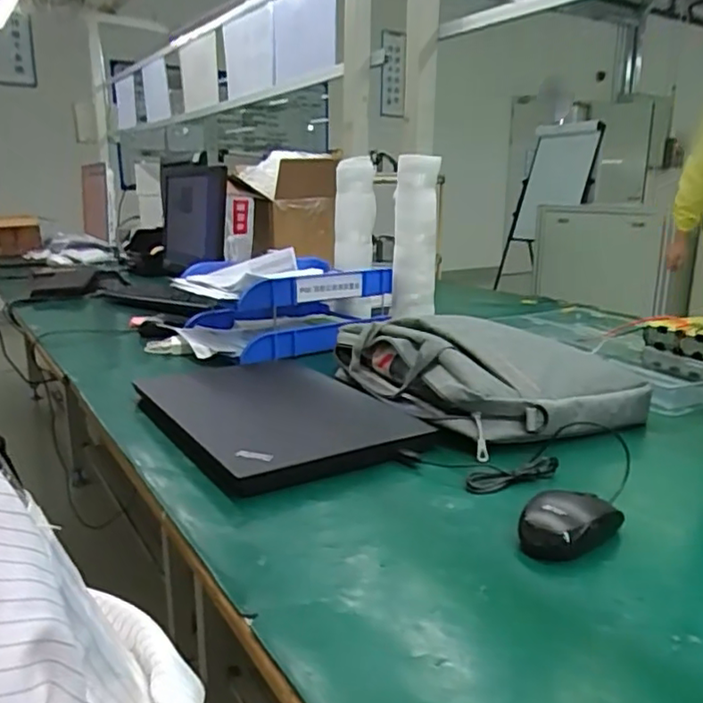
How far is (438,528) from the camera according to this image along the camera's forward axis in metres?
0.563

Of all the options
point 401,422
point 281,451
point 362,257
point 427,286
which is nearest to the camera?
point 281,451

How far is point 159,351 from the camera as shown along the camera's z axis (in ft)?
3.697

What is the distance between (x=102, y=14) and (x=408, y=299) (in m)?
2.022

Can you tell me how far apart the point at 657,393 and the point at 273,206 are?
1030 millimetres

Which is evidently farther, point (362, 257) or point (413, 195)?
point (362, 257)

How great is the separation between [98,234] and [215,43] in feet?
2.987

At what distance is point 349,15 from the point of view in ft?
3.941

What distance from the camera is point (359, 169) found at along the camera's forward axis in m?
1.277

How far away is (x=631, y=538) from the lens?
0.556 metres

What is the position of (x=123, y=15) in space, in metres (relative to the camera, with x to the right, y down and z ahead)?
(-0.812, -1.196, 2.240)

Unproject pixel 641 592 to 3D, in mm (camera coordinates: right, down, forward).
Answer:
(223, 185, 482)

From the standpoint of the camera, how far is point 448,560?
1.676ft

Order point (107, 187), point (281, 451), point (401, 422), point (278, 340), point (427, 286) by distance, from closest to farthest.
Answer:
1. point (281, 451)
2. point (401, 422)
3. point (278, 340)
4. point (427, 286)
5. point (107, 187)

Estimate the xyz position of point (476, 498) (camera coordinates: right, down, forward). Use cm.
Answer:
(12.6, 14.7, 63.0)

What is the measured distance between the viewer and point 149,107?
2419mm

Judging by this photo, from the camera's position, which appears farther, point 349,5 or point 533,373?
point 349,5

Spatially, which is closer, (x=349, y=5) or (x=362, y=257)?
(x=349, y=5)

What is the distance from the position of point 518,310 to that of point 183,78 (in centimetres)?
141.5

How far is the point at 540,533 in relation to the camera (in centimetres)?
53.0

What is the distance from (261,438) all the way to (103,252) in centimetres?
192.8

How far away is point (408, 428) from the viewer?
2.396ft

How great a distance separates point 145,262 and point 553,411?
1.633m
